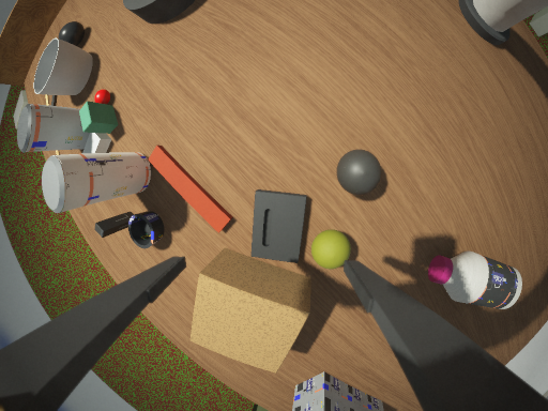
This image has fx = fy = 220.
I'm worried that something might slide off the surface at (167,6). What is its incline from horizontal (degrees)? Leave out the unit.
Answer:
90
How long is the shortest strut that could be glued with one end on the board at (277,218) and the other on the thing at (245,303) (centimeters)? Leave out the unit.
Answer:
0.7
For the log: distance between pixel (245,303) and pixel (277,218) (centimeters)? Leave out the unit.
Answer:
8.9
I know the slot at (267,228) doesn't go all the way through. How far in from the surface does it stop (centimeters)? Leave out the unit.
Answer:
0.6
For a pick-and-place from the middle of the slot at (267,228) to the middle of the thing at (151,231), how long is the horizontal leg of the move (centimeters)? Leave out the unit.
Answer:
16.0
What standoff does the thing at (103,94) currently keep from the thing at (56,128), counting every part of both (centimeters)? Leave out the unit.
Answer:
2.9
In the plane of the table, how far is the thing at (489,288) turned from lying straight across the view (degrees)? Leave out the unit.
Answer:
16
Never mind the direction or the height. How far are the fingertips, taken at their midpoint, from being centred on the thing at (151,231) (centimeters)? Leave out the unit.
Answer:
18.0
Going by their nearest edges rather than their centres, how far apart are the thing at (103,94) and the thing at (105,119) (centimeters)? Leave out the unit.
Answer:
0.6
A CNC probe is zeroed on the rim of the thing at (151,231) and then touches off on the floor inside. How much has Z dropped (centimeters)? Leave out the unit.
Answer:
2.2
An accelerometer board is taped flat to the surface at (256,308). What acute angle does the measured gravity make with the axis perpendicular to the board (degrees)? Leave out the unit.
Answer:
0
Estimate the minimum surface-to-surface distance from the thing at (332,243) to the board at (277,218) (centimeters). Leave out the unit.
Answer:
1.2
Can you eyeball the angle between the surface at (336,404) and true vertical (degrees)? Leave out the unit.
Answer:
0
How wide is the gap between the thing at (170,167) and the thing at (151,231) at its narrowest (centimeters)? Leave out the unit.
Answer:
5.0
